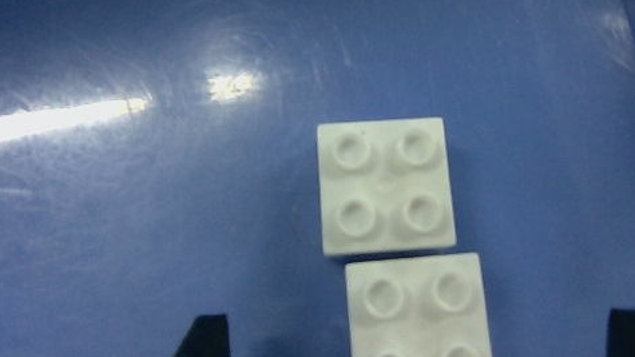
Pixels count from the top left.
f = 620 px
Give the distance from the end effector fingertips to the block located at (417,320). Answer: 1.9 centimetres
